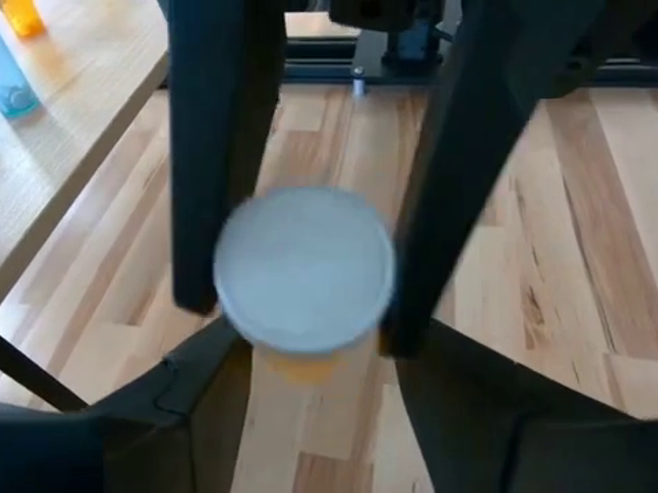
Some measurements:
Suppose one were moved onto the camera's line of sight to the other, both keeping their distances. Which of the white cap near (x=305, y=252) or the yellow bottle near (x=33, y=28) would do the blocking?
A. the white cap B. the yellow bottle
A. the white cap
Does the yellow bottle near (x=33, y=28) fall short of being as far from the camera as the white cap near (x=305, y=252)?
A. yes B. no
B. no
Suppose the image is mirrored so that its left and right trade places. Is the yellow bottle near (x=33, y=28) then on the left or right side?
A. right B. left
A. right
If the yellow bottle near (x=33, y=28) must end up exactly halfway across the photo, which way does it travel, right or left?
A. left B. right
B. right
